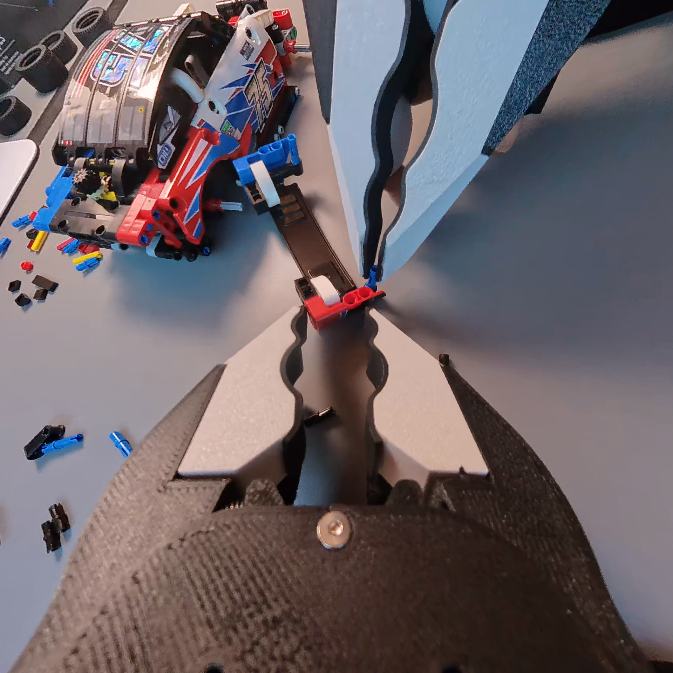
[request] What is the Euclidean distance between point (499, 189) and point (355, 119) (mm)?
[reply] about 105 mm
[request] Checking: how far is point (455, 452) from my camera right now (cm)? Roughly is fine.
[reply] about 7 cm
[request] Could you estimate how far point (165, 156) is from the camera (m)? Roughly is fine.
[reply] about 0.15 m
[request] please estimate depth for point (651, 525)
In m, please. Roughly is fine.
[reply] about 0.11 m
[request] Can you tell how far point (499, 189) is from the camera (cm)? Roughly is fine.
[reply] about 16 cm
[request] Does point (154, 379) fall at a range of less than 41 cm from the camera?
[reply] yes
